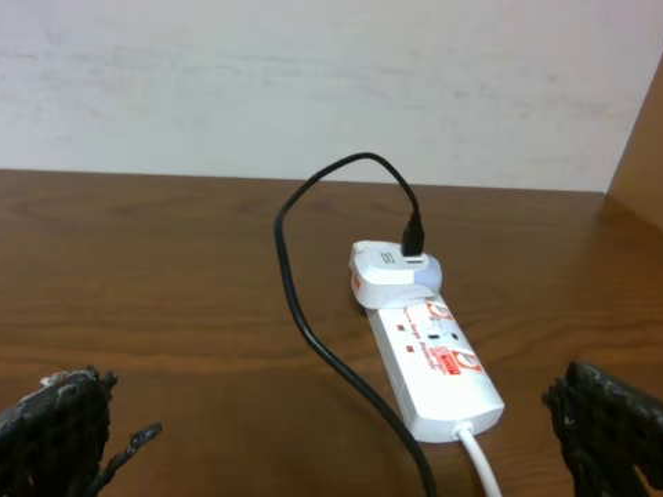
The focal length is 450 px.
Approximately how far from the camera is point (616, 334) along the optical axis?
405 mm

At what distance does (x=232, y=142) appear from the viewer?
1.923ft

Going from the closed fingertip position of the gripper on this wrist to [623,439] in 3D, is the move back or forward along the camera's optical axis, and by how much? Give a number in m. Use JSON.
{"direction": "back", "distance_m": 0.023}

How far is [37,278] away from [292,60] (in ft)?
1.206

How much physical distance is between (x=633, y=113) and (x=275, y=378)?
0.654 metres

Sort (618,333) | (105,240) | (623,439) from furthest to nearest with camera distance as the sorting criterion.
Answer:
(105,240)
(618,333)
(623,439)

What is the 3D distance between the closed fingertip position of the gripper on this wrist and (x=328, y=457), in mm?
195

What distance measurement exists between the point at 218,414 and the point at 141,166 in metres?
0.406

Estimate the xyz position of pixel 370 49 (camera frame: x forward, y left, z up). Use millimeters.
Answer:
(553, -48, 247)

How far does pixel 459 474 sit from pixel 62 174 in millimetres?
571

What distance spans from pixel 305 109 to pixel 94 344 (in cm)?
38.3

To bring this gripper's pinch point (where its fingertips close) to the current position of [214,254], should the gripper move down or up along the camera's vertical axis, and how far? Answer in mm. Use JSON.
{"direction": "up", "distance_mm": 28}

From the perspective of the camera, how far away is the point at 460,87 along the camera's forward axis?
596 millimetres

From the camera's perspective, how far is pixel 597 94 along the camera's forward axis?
0.631 meters

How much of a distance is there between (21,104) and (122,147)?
4.65 inches

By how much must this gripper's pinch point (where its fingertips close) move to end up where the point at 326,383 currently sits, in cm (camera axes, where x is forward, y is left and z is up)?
(22.2, 0.1, -6.1)

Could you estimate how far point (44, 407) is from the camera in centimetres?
7.6

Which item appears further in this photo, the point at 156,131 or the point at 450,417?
the point at 156,131

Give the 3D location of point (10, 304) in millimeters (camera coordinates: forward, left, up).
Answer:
(352, 258, -45)

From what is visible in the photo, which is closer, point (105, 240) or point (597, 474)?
point (597, 474)

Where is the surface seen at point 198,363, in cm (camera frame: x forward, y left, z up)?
(32.0, 9.6, -8.3)

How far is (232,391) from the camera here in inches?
11.90

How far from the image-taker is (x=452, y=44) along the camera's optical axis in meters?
0.565

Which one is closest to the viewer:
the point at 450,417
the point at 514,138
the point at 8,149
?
the point at 450,417

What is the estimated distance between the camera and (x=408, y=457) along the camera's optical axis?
0.896ft

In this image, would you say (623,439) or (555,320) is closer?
(623,439)

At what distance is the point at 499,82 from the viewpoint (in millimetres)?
601
